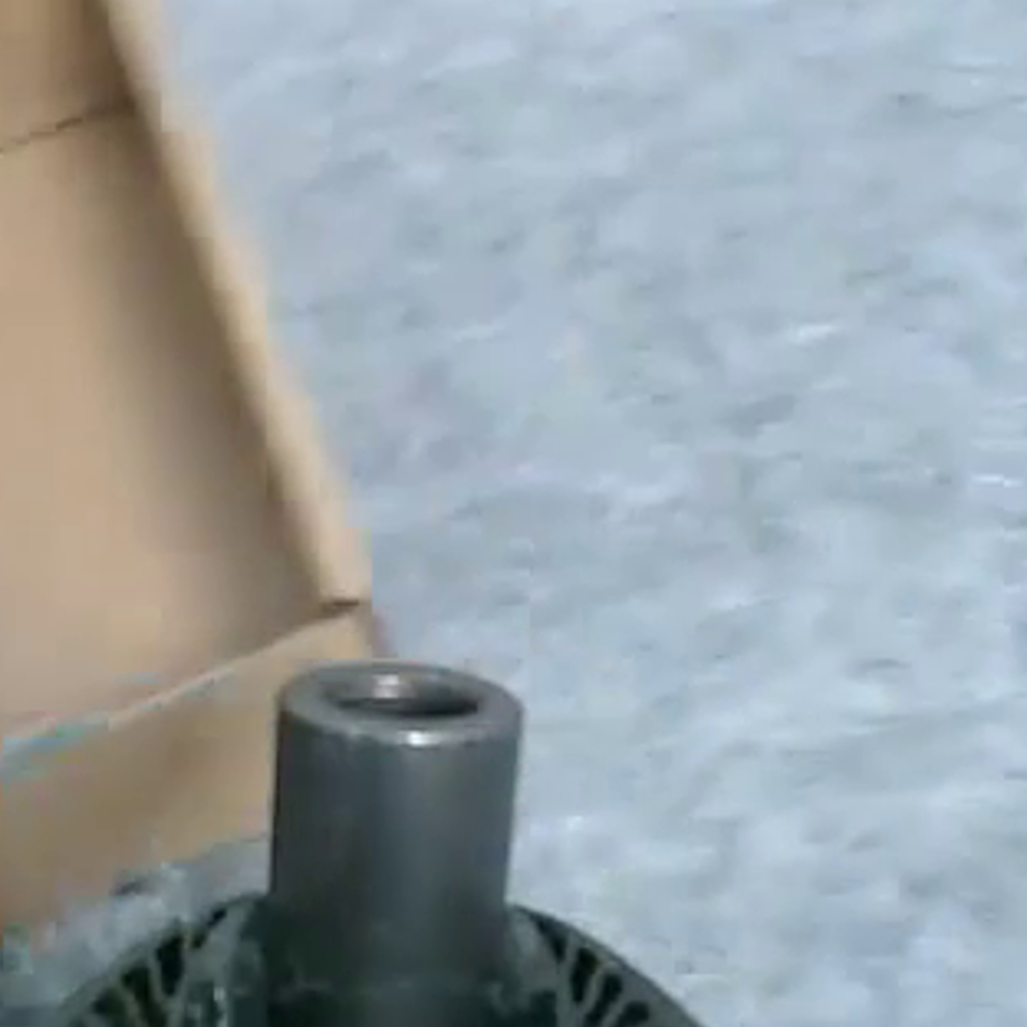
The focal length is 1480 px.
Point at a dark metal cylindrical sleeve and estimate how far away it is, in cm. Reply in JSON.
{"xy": [383, 923], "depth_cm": 11.0}
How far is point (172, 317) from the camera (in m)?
0.259
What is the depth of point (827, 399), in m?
0.237
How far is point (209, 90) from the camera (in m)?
0.286
